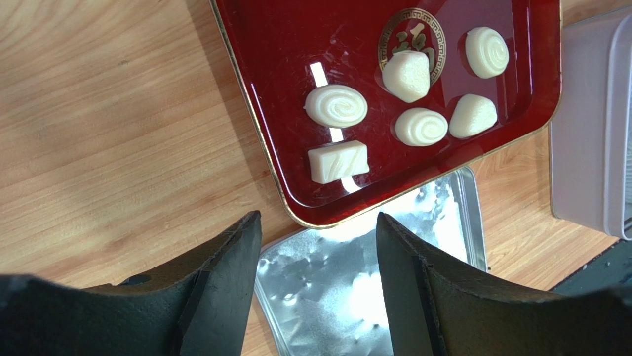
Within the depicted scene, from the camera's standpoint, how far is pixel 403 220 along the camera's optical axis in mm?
248

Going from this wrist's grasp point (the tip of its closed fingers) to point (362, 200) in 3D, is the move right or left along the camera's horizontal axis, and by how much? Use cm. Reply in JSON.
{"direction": "right", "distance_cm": 2.9}

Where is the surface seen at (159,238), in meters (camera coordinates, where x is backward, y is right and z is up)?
(-0.186, -0.094, -0.033)

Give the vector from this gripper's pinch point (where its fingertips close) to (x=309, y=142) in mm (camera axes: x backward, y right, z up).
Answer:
(-55, -6, 44)

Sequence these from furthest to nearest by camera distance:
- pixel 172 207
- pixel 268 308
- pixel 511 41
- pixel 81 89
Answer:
pixel 511 41, pixel 268 308, pixel 172 207, pixel 81 89

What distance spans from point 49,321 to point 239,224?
87mm

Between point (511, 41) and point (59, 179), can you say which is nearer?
point (59, 179)

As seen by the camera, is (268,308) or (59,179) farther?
(268,308)

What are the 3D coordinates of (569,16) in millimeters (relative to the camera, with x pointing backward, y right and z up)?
(-263, 206, 137)

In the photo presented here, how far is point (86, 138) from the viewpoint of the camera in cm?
16.2

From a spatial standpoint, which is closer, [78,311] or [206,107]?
[78,311]

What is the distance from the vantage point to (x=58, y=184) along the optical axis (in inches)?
6.38

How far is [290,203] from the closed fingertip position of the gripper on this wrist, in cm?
4.6

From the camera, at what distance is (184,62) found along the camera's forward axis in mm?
170

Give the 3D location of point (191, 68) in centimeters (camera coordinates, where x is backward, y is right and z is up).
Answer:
(-17.2, -6.9, 6.1)

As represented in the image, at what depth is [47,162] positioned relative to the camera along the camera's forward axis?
158mm

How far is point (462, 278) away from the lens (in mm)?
76

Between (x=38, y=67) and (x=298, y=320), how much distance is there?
0.211m

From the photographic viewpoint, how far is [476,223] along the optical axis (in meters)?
0.268

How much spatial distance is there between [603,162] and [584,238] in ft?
0.441

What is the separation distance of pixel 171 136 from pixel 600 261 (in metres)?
0.462

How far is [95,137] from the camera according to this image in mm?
163

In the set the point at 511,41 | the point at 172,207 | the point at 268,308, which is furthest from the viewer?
the point at 511,41

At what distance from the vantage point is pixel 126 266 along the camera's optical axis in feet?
0.601

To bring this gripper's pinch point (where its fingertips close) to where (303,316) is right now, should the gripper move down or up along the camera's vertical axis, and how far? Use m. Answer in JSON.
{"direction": "down", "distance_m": 0.080}

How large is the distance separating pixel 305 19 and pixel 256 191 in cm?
10.7

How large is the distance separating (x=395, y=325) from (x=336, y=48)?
158mm
